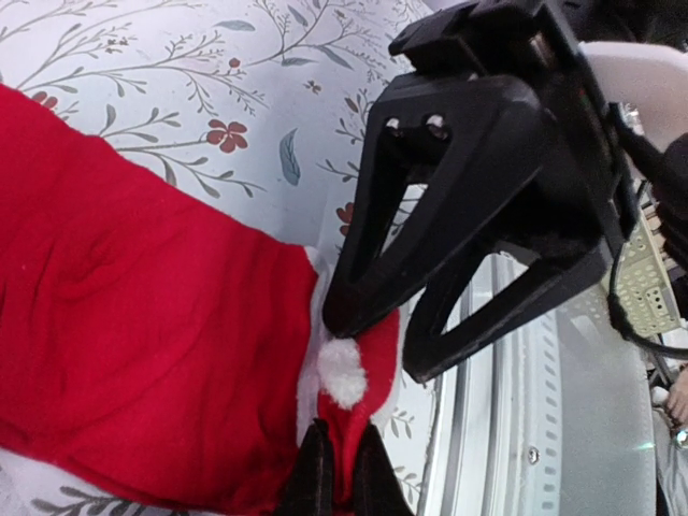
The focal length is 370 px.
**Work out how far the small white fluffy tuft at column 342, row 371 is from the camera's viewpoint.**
8.3 cm.

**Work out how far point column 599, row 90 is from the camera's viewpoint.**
7.8 cm.

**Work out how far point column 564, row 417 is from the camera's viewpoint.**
20.0 cm.

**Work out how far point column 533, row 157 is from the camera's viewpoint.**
7.4 cm.

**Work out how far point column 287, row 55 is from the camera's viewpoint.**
17.8 cm.

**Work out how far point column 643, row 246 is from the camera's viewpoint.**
33.1 cm.

